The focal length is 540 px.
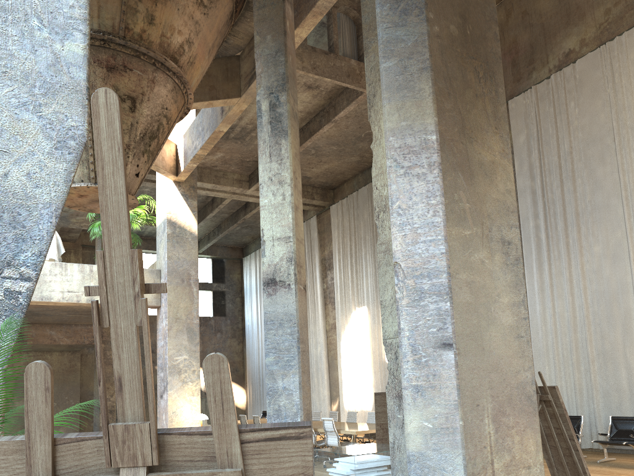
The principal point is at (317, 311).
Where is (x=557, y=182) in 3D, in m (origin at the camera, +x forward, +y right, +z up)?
(12.58, 5.56, 2.98)

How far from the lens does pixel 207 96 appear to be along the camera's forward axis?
25.2 feet

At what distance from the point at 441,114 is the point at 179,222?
22.8 feet

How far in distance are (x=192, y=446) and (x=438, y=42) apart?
4.52 metres

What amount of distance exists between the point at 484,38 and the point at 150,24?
3118mm

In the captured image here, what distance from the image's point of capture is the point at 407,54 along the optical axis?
339 centimetres

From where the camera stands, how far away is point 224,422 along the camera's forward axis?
984 millimetres

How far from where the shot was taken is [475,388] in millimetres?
4178

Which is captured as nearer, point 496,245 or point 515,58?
point 496,245

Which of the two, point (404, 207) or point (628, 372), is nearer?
point (404, 207)

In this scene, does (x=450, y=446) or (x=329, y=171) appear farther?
(x=329, y=171)

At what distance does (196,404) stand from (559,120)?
10.3 meters

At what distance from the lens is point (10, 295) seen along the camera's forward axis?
8.14 feet

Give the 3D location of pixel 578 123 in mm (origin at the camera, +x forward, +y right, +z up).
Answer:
(12240, 5884, 4239)

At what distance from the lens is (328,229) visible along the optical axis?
71.1 ft

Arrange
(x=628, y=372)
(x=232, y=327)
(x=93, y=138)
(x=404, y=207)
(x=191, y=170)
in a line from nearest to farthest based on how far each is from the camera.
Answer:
1. (x=404, y=207)
2. (x=93, y=138)
3. (x=191, y=170)
4. (x=628, y=372)
5. (x=232, y=327)

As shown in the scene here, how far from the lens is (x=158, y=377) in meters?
10.4

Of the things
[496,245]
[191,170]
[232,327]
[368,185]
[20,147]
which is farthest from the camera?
[232,327]

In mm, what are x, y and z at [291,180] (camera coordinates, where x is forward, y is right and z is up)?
(4912, -232, 1187)

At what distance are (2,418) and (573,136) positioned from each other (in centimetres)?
1304

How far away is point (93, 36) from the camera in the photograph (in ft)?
16.3

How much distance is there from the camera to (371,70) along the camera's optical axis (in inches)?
191

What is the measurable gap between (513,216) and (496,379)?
145 cm
